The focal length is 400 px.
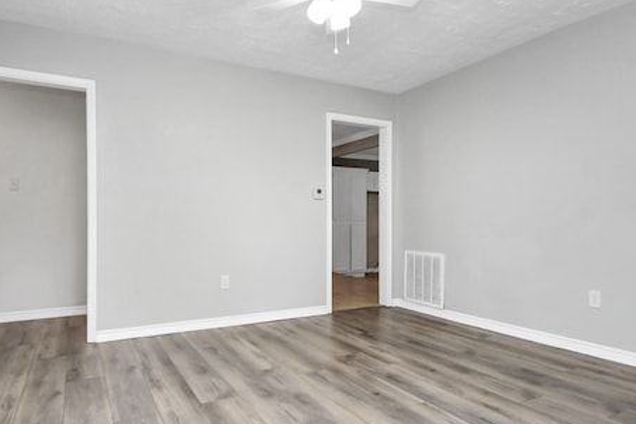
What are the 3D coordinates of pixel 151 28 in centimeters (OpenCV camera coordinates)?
(-129, -140, 294)

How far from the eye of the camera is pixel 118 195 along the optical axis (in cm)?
308

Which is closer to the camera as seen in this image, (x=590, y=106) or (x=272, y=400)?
(x=272, y=400)

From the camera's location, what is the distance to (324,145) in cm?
420

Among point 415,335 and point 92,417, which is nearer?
point 92,417

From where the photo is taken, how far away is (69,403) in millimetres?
1948

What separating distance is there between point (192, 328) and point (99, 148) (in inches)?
67.0

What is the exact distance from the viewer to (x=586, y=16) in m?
3.12

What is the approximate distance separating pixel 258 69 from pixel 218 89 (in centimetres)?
47

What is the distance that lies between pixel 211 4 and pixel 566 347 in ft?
11.8

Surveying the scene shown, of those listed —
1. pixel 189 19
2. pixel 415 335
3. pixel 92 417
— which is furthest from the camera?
pixel 415 335

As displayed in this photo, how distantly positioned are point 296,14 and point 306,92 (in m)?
1.26

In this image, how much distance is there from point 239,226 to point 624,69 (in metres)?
3.10

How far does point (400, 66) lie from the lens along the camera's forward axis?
153 inches

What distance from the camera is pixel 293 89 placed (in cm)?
402

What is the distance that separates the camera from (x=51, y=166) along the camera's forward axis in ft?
12.1

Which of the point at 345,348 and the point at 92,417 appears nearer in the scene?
the point at 92,417

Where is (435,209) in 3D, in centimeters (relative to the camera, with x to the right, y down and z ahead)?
(119, -2, 427)

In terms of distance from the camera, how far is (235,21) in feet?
9.54

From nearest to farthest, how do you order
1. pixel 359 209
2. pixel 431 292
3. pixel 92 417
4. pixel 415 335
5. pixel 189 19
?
1. pixel 92 417
2. pixel 189 19
3. pixel 415 335
4. pixel 431 292
5. pixel 359 209

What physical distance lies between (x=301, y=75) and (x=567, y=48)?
2.19 metres

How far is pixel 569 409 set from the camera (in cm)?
217

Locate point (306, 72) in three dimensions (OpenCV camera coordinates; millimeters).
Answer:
(-143, -1374, 3969)
